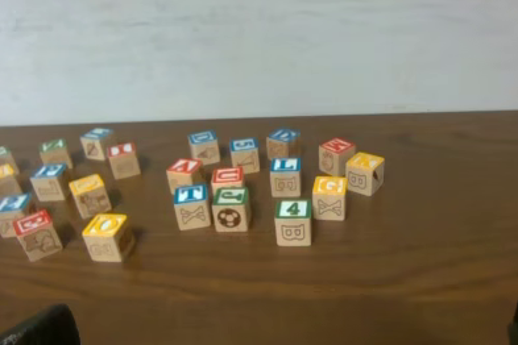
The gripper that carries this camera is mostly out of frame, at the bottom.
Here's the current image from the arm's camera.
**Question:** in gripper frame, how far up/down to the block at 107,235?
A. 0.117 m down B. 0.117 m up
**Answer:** A

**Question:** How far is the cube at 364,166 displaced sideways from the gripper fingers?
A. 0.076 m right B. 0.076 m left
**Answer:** A

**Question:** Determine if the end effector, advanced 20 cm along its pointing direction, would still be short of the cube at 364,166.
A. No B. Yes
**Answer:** B

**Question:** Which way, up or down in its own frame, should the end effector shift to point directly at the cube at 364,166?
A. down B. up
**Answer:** A

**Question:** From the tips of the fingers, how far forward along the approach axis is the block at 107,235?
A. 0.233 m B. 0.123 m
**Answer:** A

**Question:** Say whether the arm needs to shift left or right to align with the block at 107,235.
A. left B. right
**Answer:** A

